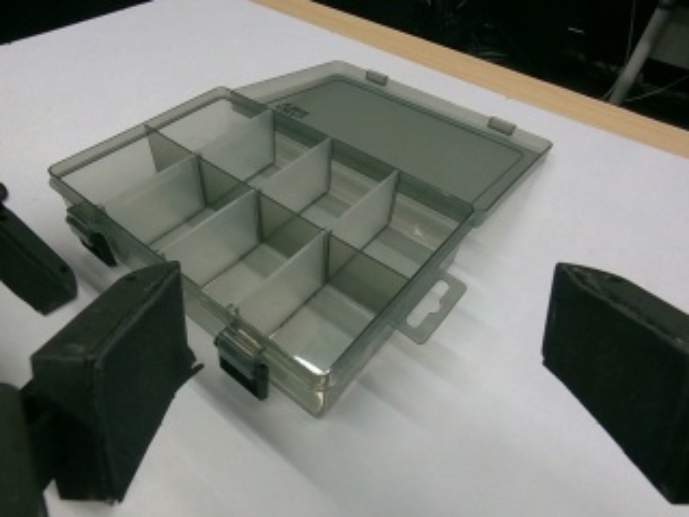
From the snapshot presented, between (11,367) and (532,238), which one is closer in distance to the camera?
(11,367)

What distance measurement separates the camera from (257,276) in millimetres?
259

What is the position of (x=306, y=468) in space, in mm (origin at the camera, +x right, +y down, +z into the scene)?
(-16, 87, 192)

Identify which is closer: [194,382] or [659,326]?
[659,326]

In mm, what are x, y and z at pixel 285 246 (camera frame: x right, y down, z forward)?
(-33, -7, 262)

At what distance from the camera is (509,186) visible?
11.70 inches

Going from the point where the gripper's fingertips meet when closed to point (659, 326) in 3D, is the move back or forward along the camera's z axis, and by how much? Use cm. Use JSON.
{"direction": "back", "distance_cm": 4.1}

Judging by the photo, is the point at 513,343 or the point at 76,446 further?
the point at 513,343

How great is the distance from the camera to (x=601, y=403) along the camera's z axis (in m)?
0.08

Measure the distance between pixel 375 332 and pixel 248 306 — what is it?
2.19 inches

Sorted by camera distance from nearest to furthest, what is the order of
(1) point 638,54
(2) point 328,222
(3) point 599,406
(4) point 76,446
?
1. (4) point 76,446
2. (3) point 599,406
3. (2) point 328,222
4. (1) point 638,54

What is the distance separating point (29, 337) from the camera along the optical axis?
22.3cm

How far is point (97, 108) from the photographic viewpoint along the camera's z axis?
0.37 meters

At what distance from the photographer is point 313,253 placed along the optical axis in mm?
226

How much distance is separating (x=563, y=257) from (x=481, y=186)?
72 mm

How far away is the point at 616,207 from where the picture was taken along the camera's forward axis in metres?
0.32

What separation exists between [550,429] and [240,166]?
0.23m

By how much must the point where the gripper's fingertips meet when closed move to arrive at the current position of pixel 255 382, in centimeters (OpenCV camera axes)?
(-4.2, 4.6, 8.5)

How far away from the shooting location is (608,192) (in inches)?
12.90

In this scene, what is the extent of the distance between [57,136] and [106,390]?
0.35m

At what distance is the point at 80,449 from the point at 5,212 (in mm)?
137

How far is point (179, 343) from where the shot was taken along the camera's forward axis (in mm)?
88

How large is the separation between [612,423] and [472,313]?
0.17 metres

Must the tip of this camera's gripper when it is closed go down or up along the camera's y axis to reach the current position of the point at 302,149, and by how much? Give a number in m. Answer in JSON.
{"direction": "up", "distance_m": 0.077}

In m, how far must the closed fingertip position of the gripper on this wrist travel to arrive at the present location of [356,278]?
0.12

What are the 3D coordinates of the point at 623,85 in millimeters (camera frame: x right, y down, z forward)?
(866, -540, 1485)

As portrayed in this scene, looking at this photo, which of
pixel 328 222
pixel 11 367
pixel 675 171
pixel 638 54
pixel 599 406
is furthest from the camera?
pixel 638 54
